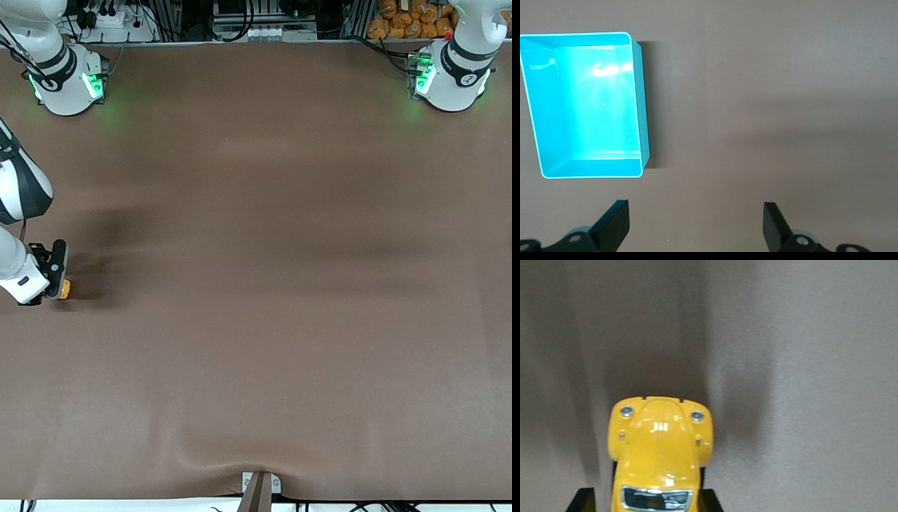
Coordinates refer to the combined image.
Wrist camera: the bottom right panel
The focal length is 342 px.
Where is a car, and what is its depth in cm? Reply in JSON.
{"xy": [659, 492], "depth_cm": 13.6}
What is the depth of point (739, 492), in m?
0.17
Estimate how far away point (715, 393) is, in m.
0.16
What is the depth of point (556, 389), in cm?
16.2
